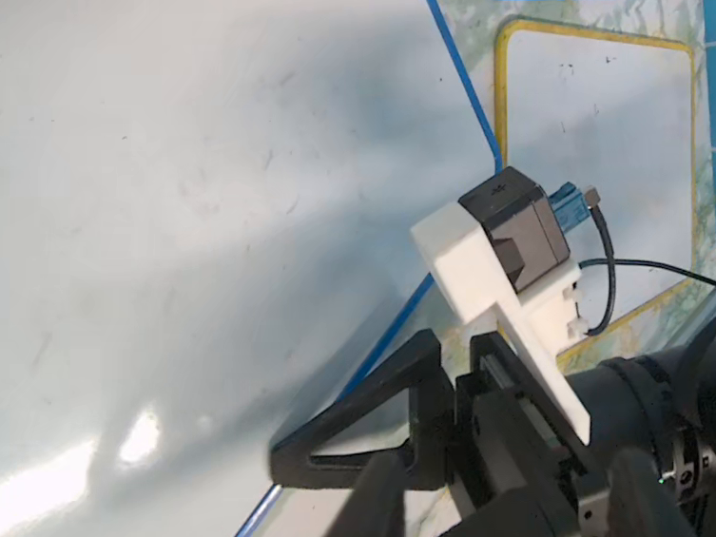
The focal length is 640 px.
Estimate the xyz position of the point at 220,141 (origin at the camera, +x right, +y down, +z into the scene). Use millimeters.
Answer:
(-53, -49, 266)

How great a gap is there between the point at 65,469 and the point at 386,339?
0.476 feet

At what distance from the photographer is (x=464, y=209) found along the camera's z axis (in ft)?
0.749

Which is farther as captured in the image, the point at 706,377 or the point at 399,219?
the point at 399,219

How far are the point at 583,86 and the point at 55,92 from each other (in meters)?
0.350

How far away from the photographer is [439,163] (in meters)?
0.354

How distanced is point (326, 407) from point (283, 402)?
0.085 feet

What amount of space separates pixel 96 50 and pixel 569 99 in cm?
31.7

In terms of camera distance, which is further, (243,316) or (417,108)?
(417,108)

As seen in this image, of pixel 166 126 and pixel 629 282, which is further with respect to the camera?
pixel 629 282

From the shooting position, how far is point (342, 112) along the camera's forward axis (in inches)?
11.92

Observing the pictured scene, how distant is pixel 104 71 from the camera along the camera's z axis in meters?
0.233

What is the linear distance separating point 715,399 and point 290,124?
20.3 cm

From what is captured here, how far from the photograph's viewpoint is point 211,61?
0.841ft

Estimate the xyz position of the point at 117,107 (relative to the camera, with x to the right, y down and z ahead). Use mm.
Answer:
(-82, -55, 239)

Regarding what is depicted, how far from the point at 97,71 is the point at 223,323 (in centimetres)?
10.3

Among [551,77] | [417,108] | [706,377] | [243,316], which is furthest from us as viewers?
[551,77]

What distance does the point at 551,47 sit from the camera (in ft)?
1.348

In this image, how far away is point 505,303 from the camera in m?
0.223

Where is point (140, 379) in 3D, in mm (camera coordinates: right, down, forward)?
(-75, 34, 264)

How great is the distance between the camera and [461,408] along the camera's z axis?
11.18 inches

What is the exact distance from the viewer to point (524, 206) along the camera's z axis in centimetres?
22.0

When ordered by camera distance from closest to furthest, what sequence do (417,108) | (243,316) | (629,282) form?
(243,316) < (417,108) < (629,282)
